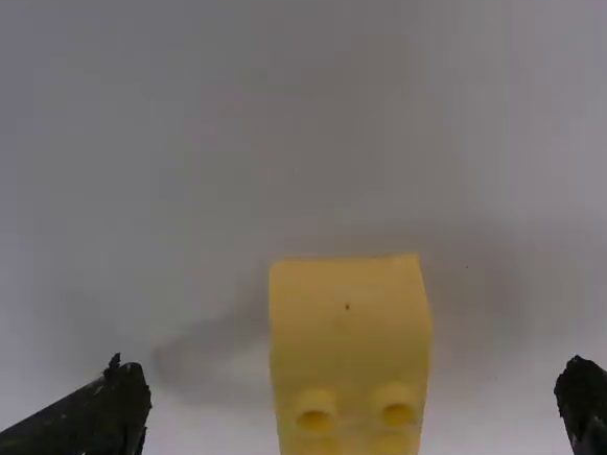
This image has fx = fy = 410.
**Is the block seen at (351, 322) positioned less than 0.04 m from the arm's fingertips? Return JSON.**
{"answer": true}

